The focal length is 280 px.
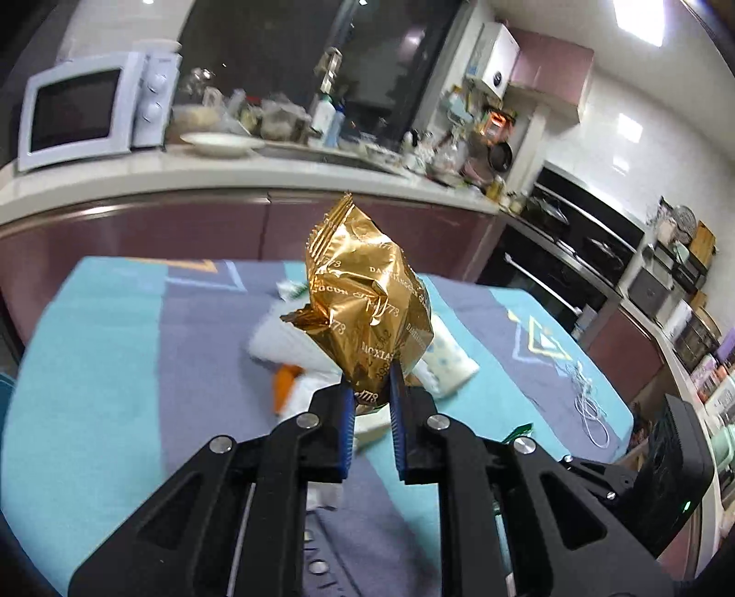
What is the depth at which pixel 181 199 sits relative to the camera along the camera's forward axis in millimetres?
454

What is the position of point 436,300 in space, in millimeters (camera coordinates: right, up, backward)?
(114, -5, -477)

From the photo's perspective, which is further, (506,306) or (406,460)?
(506,306)

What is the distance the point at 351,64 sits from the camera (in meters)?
1.085

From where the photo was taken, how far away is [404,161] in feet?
4.719

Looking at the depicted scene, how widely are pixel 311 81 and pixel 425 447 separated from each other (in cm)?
143.0

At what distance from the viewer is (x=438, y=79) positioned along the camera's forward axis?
134.9 cm

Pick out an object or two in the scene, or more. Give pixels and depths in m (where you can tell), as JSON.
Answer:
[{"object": "gold wrapper", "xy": [367, 303], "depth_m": 0.110}, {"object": "microwave", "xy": [92, 109]}, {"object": "crowded kitchen counter", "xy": [183, 175], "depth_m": 0.426}]

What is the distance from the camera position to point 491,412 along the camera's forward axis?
30.7cm

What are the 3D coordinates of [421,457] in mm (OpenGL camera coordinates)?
(15, -44, -69)

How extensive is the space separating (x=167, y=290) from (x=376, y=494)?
319mm

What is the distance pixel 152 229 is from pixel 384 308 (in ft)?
1.878

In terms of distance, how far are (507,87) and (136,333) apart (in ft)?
7.910

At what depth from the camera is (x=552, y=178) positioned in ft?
5.193

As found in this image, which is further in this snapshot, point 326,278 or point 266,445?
point 326,278

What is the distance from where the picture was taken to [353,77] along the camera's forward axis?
3.788ft

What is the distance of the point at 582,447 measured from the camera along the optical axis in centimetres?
27.9

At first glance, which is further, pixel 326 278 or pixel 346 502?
pixel 346 502
